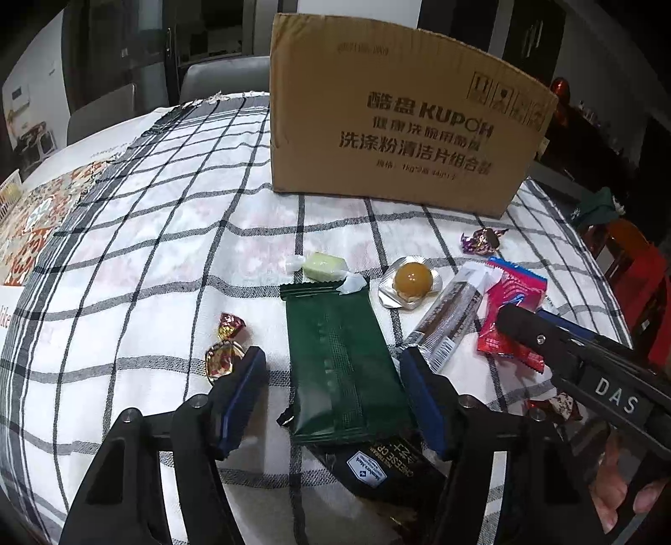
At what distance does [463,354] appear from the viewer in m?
0.137

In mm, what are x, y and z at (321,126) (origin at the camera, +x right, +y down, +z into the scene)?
(-8, -113, 158)

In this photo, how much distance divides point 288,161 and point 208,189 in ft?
0.294

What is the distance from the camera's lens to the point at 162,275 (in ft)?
0.496

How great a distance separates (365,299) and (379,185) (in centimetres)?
11.1

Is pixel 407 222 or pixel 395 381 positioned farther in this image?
pixel 407 222

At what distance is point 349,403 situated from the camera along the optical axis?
99 mm

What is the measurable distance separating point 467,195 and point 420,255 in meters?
0.089

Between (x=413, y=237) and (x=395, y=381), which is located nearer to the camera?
(x=395, y=381)

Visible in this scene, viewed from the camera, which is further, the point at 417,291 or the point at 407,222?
the point at 407,222

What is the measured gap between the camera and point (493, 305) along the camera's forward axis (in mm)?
145

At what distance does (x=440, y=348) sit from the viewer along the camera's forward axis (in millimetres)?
127

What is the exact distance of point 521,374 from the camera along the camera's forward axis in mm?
130

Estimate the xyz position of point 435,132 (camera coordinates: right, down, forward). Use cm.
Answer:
(7.8, -11.5, 15.8)

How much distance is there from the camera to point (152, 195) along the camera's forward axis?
20.7 centimetres

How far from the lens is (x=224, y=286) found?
15.0 centimetres

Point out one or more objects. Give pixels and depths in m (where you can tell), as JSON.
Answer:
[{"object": "jelly cup", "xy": [413, 279], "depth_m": 0.151}, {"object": "dark green packet", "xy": [342, 365], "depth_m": 0.112}, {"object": "patterned mat", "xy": [34, 222]}, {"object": "red chair", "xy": [642, 285]}, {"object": "green candy", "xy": [323, 266], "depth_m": 0.155}, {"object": "brown cardboard box", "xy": [399, 126], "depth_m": 0.157}]

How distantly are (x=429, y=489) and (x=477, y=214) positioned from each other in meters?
0.240
